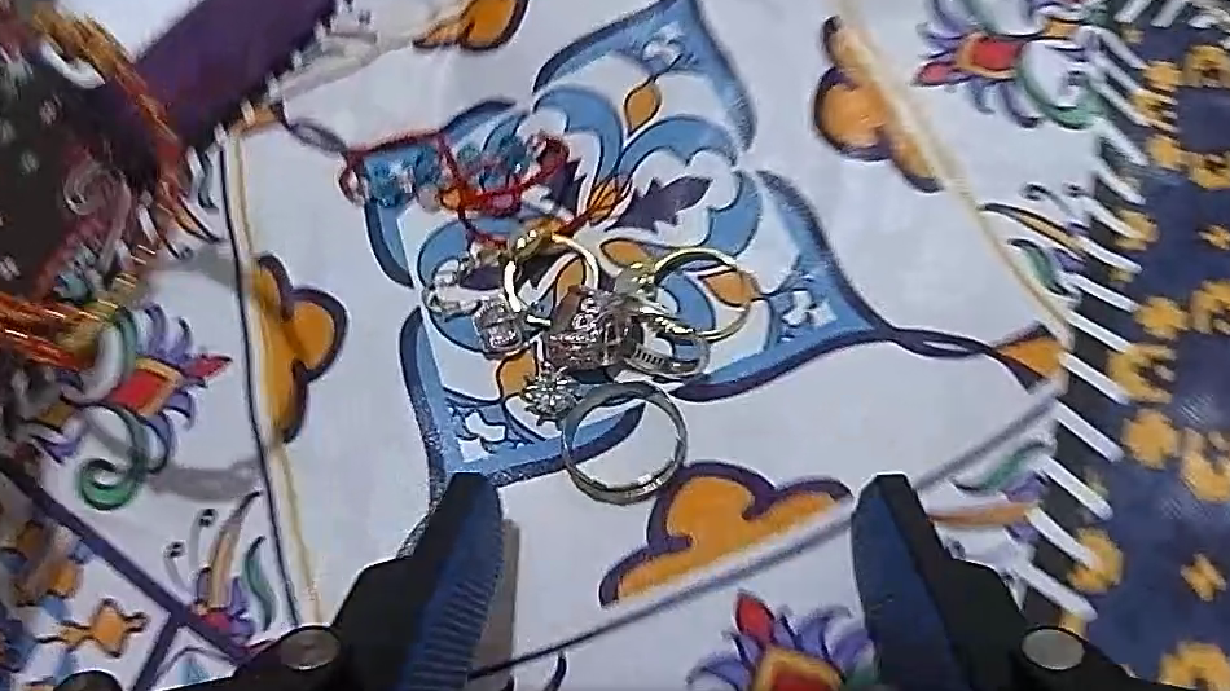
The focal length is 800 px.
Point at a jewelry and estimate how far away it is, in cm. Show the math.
Position in the image: (591, 403)
Opposite edges: (561, 443), (688, 443)
Span in the image = 688 − 561 = 127 px
Real span ≈ 2.3 cm
Depth = focal length × real span / span in the image = 800 × 2.3 / 127 = 14.5 cm
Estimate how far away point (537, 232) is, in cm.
16.2
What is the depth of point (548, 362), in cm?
14.9
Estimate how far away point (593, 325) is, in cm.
15.3
